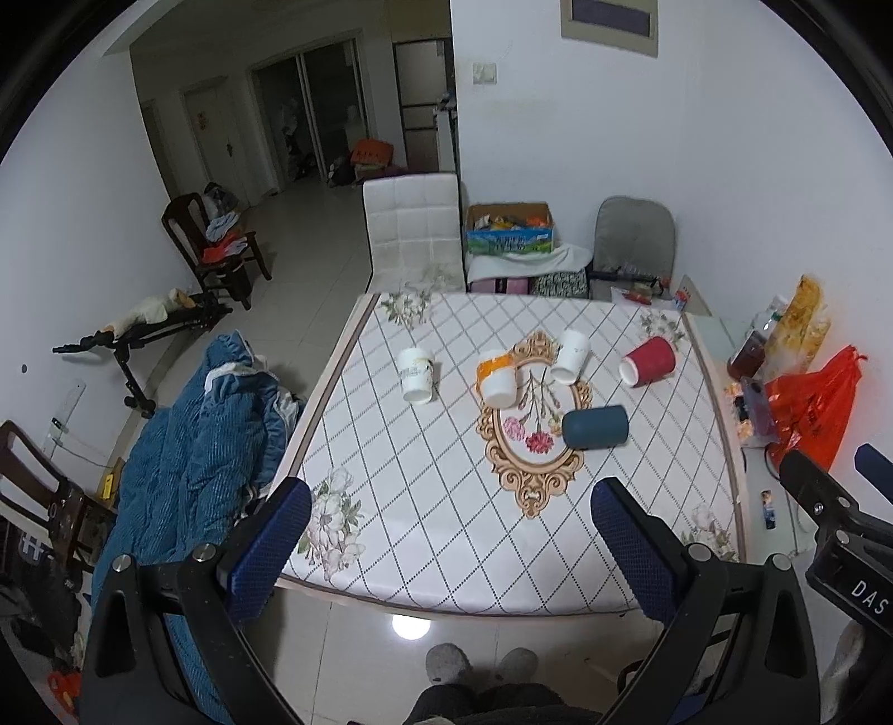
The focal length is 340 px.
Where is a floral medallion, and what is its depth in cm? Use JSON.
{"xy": [528, 454], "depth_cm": 56.9}
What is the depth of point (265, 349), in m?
1.86
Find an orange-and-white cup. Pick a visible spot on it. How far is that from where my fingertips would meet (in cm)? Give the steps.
Where the fingertips would meet: pixel (448, 467), depth ≈ 13.1 cm
Orange-and-white cup: pixel (497, 376), depth ≈ 60.0 cm
Ahead = object depth - fingertip depth = 60.0 - 13.1 = 46.9 cm
Right of the fingertips ≈ 8.5 cm
Down from the fingertips ≈ -4.0 cm
Total distance = √(ahead² + right² + down²) = √(46.9² + 8.5² + (-4.0)²) = 47.8 cm
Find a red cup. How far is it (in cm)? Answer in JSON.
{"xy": [652, 361], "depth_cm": 59.8}
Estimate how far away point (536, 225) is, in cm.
130.9
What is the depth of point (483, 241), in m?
1.26
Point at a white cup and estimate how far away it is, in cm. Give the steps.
Pixel: (413, 363)
Edge pixels: (411, 348), (421, 403)
Apparent span = √((421 - 411)² + (403 - 348)²) = 56 px
True span ≈ 10.6 cm
Depth = focal length × true span / apparent span = 340 × 10.6 / 56 = 64.4 cm
